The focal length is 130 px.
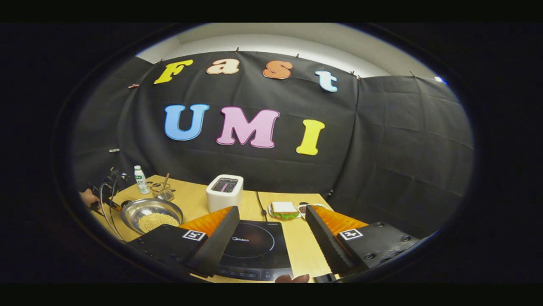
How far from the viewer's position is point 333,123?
776mm

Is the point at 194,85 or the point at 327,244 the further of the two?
the point at 194,85

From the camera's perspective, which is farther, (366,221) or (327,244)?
(366,221)

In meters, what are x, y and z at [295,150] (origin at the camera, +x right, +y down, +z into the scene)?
(0.151, -0.091, 0.801)

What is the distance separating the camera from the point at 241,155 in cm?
77.2

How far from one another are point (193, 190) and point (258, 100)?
721 millimetres

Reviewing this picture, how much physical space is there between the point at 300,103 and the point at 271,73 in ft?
1.019

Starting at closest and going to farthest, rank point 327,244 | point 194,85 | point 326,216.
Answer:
1. point 327,244
2. point 326,216
3. point 194,85

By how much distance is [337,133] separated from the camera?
80.0 centimetres

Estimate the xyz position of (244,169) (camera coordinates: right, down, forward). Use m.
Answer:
(-0.171, 0.043, 0.799)

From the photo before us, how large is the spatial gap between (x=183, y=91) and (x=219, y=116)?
391 millimetres

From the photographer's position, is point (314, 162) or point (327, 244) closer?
point (327, 244)

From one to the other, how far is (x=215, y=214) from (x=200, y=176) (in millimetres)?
793

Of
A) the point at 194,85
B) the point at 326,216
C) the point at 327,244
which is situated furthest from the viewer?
the point at 194,85

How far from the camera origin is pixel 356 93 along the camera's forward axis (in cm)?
70.1

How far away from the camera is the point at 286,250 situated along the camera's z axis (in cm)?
29.8

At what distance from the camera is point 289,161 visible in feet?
2.685

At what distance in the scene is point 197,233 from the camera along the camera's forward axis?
0.066m

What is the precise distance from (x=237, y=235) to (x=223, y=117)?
0.703 meters

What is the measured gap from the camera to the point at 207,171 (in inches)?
30.49

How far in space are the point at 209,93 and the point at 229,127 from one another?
1.048 ft

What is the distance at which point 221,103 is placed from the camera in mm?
663

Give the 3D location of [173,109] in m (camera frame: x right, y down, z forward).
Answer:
(-0.671, -0.415, 0.581)
